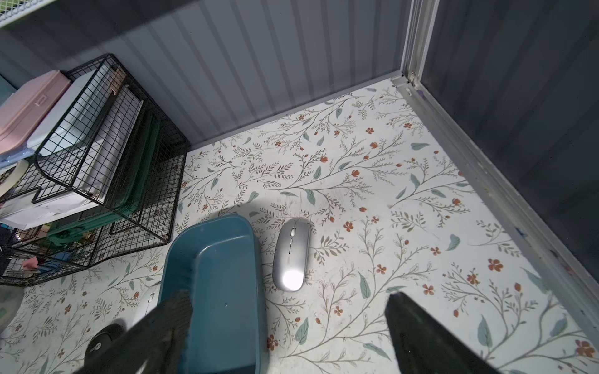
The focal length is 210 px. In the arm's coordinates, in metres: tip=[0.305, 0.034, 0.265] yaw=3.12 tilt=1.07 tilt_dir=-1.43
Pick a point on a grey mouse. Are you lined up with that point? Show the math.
Grey mouse: pixel (290, 264)
Going straight down, the gripper lands at: (340, 324)
Gap right in the picture ≈ -0.072 m
Gap up in the picture ≈ 0.078 m
Picture right, in the arm's axes = (cos(yaw), sin(yaw)) = (cos(3.12), sin(3.12)) = (-1.000, 0.022)
Picture up, in the arm's axes = (-sin(yaw), cos(yaw)) = (-0.022, -1.000)
Move = gap right × picture right + gap up × picture up = -0.072 × (-1.000, 0.022) + 0.078 × (-0.022, -1.000) = (0.070, -0.080) m
Target = tip + move = (0.305, 0.034) + (0.070, -0.080) = (0.375, -0.046) m
Distance to move = √(0.070² + (-0.080)²) = 0.106 m
Lined up (within 0.02 m)? 0.106 ≥ 0.02, so no
